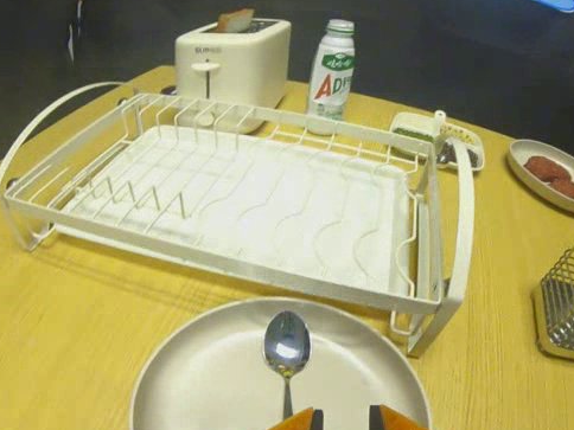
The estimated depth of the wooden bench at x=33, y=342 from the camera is 27.4 cm.
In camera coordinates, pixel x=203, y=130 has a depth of 52.4 cm.
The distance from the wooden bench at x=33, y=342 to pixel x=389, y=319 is 32.1 cm.
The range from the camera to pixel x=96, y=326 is 29.6 cm.
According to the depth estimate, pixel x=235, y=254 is 35.8 cm from the camera.
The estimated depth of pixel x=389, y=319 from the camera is 31.2 cm.
